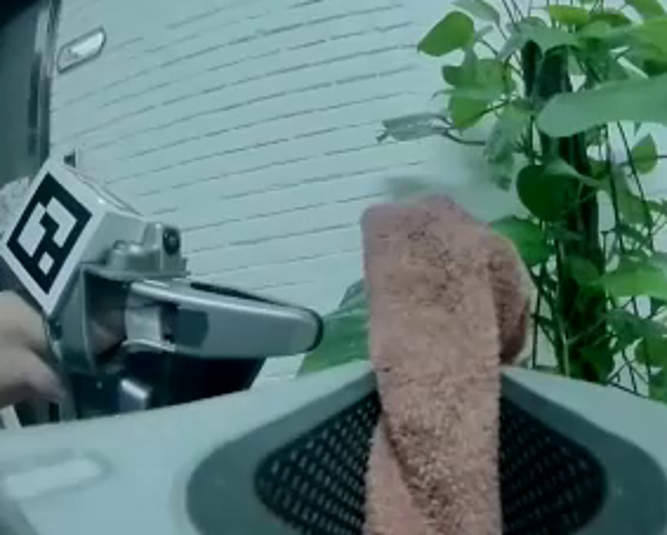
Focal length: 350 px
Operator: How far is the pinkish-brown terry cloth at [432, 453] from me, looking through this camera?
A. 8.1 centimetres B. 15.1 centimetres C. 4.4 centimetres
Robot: A. 8.1 centimetres
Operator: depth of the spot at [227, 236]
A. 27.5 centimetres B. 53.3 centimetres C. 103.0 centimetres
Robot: C. 103.0 centimetres
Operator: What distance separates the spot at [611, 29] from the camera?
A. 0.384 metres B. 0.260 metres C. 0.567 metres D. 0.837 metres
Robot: B. 0.260 metres
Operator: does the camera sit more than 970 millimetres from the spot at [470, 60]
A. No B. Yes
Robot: A. No
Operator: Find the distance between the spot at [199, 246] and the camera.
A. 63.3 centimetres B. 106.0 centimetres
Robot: B. 106.0 centimetres
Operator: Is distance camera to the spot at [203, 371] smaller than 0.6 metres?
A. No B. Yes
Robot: B. Yes
